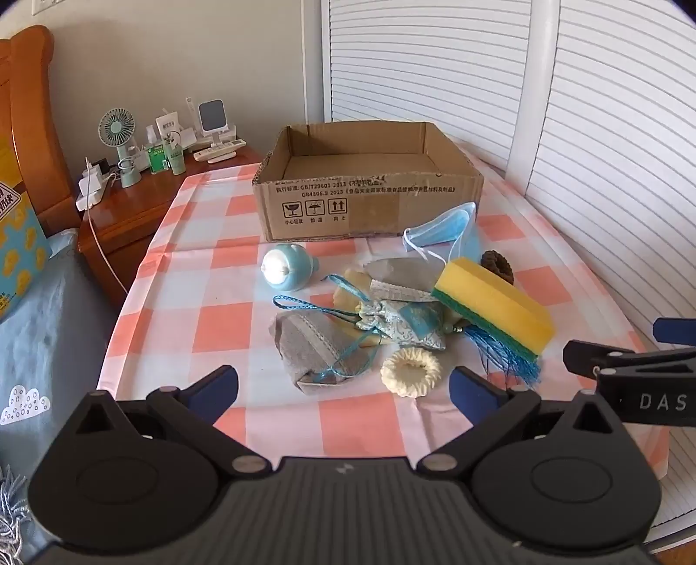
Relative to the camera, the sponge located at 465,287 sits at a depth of 229 mm.
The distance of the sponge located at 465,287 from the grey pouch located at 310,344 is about 123 mm.
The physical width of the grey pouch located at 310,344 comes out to 51 mm.
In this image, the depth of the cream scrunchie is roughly 224 mm.
